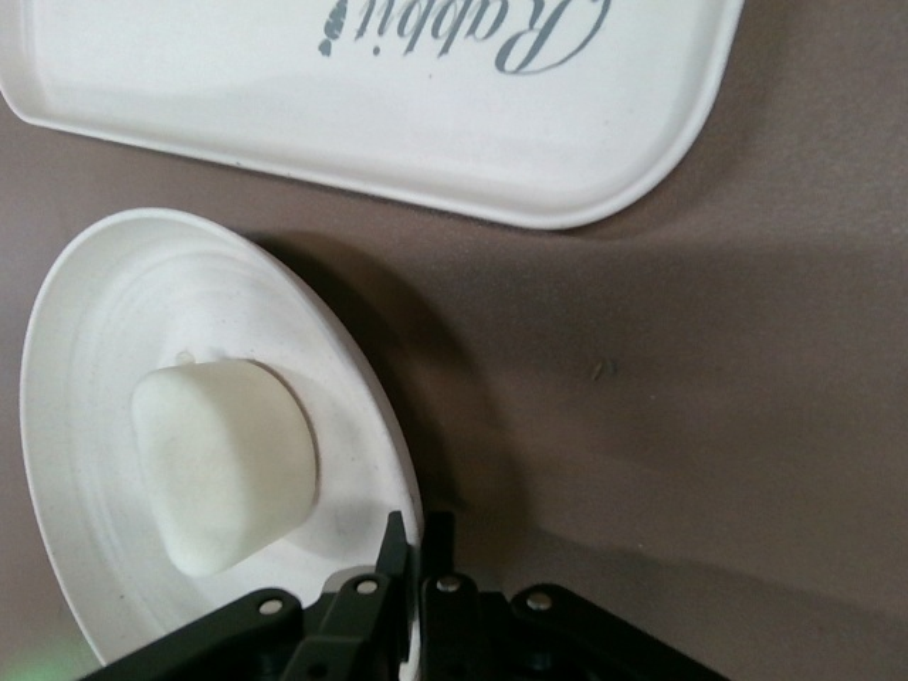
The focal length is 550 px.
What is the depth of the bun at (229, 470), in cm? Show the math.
Physical span ≈ 6.0 cm
Edges: (212, 362), (244, 559)
Apparent span = √((244 - 212)² + (559 - 362)²) = 200 px
Depth = focal length · physical span / apparent span = 550 · 6.0 / 200 = 16.5 cm
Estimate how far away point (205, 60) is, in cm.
19.2
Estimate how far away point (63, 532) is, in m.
0.223
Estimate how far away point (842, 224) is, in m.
0.110
